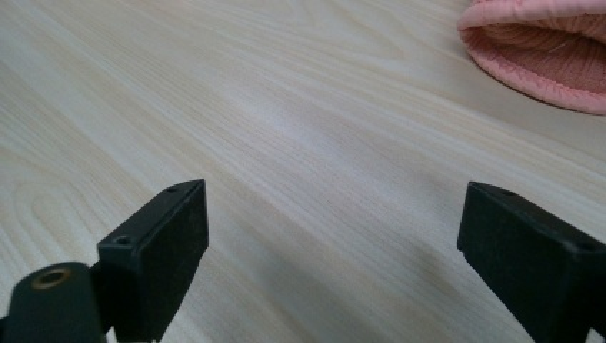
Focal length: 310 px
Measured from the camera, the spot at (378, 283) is 11.3 cm away.
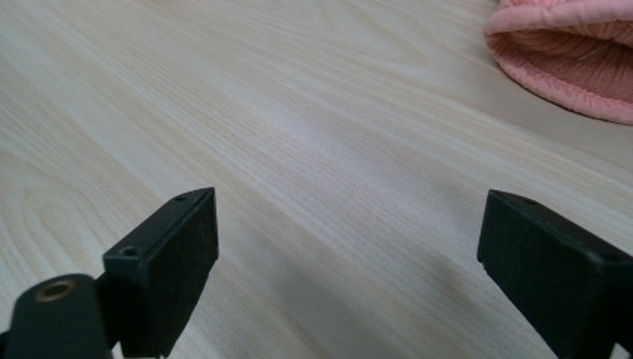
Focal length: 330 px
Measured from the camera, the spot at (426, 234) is 12.3 cm away.
